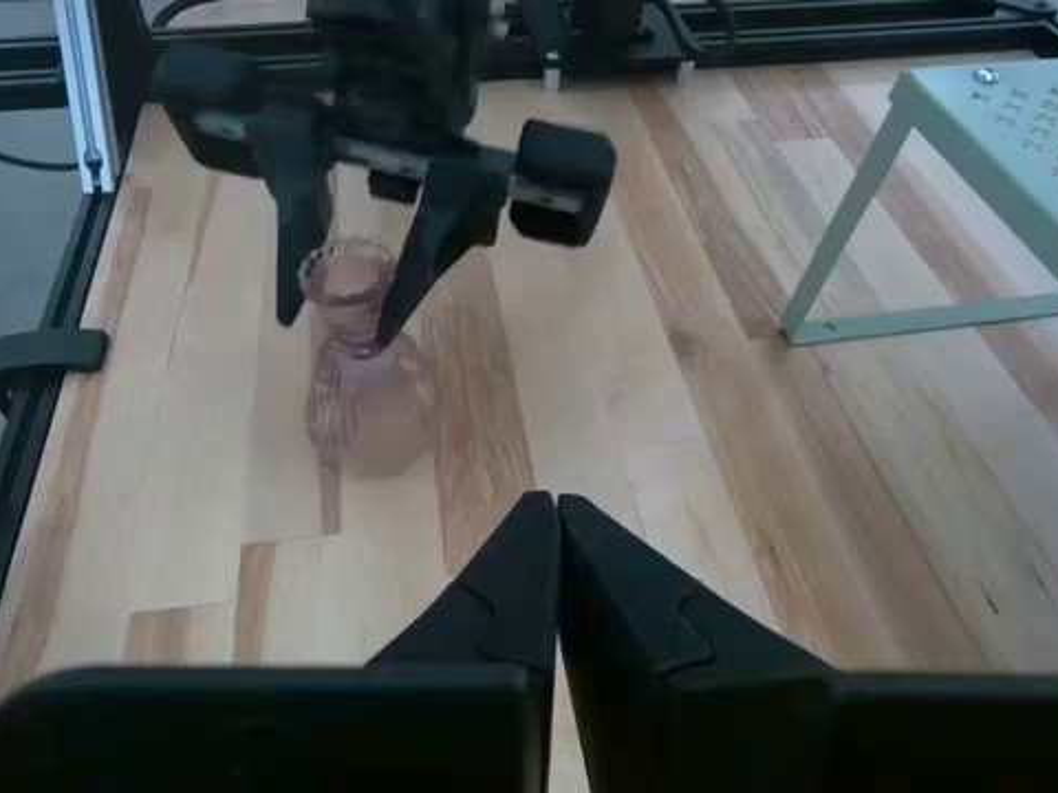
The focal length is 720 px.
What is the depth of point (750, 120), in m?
0.534
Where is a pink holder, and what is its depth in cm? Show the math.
Pixel: (364, 368)
Endpoints: (314, 358), (424, 355)
Span in the image = √((424 − 314)² + (358 − 355)²) = 110 px
True span ≈ 5.1 cm
Distance from the camera = focal length × true span ÷ span in the image = 720 × 5.1 ÷ 110 = 33.4 cm
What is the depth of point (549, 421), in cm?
35.9
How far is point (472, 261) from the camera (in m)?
0.433
